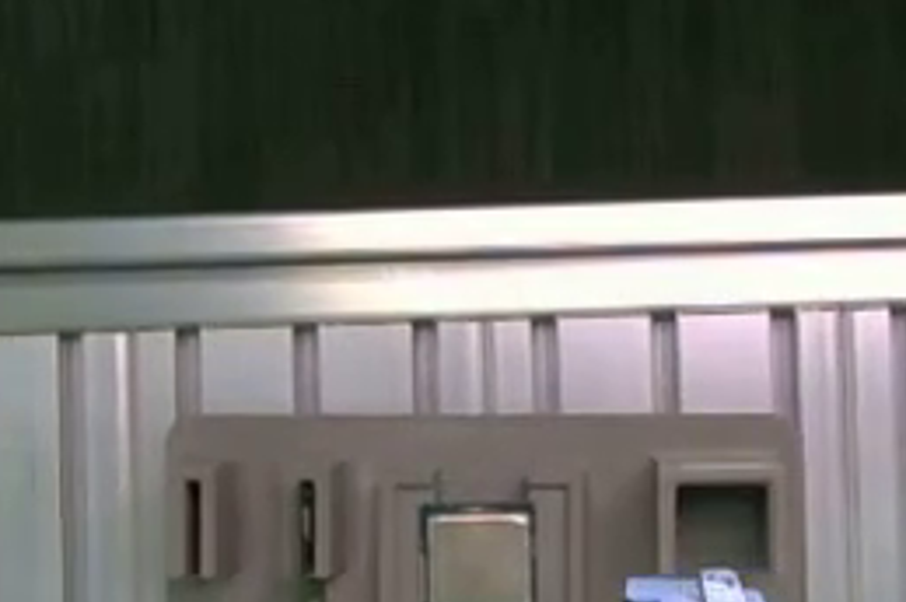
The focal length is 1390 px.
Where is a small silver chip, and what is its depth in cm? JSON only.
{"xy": [473, 547], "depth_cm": 43.8}
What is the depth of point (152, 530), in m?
0.457
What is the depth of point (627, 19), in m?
1.275
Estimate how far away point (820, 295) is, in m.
0.461
